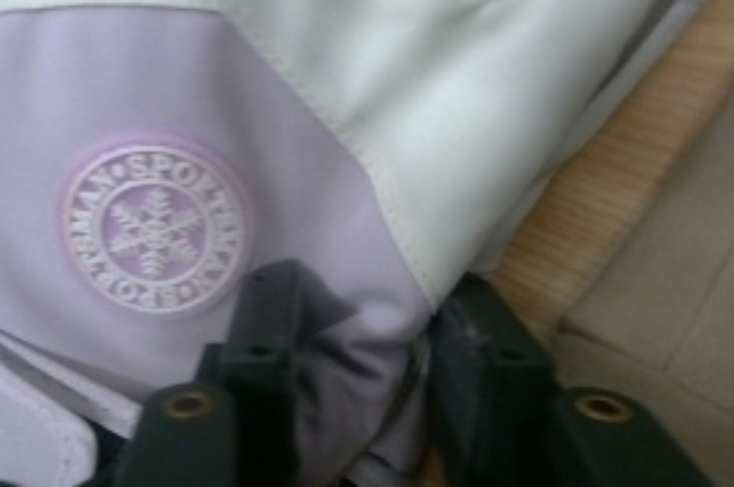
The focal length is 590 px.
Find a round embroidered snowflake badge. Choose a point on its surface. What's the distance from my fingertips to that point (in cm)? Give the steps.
Where the fingertips would meet: pixel (348, 334), depth ≈ 11.2 cm
Round embroidered snowflake badge: pixel (158, 228), depth ≈ 9.3 cm
Forward = object depth - fingertip depth = 9.3 - 11.2 = -1.9 cm
Right of the fingertips ≈ -3.1 cm
Down from the fingertips ≈ -1.8 cm
Total distance = √(forward² + right² + down²) = √((-1.9)² + (-3.1)² + (-1.8)²) = 4.1 cm
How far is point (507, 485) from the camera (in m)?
0.079
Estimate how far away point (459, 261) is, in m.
0.093
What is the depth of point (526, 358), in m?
0.075
